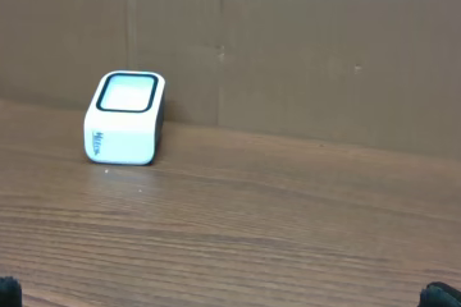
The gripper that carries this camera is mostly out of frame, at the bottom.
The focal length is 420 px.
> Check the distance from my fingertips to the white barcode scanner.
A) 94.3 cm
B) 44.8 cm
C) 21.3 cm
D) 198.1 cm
B
